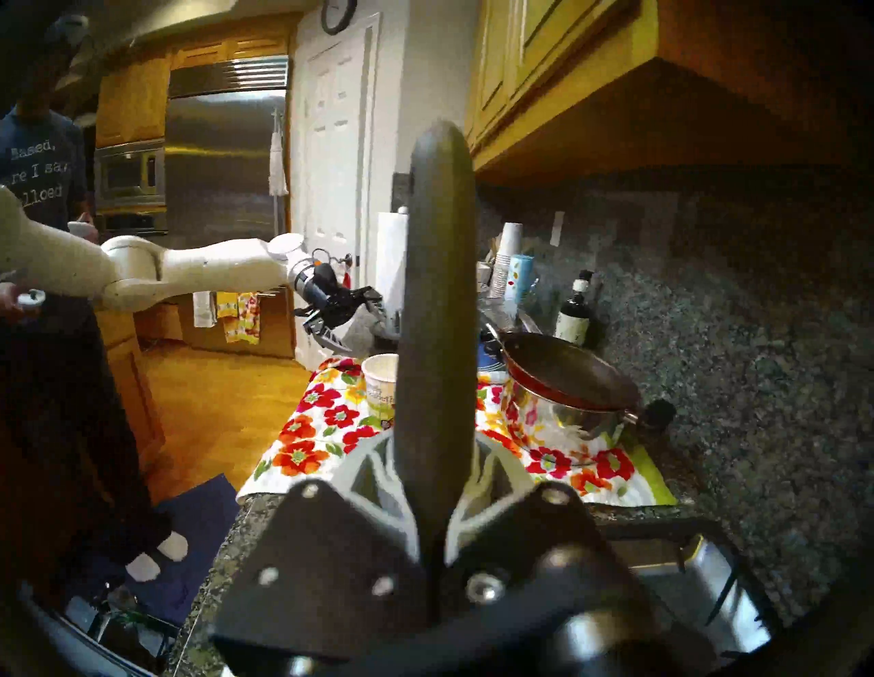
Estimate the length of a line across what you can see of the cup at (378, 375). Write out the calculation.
Physical size: about 9.5 cm
Opposite edges: (376, 415), (380, 354)
Size in pixels = sqrt((380 - 376)^2 + (415 - 354)^2) = 61 px
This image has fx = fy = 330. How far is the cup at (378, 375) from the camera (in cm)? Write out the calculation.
Depth = focal length * physical size / size in pixels = 330 * 9.5 / 61 = 51.4 cm
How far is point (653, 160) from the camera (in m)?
0.531
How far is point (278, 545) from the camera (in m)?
0.061
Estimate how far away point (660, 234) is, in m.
0.570
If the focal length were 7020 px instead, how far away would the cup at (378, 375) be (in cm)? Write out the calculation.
Depth = focal length * physical size / size in pixels = 7020 * 9.5 / 61 = 1093.3 cm
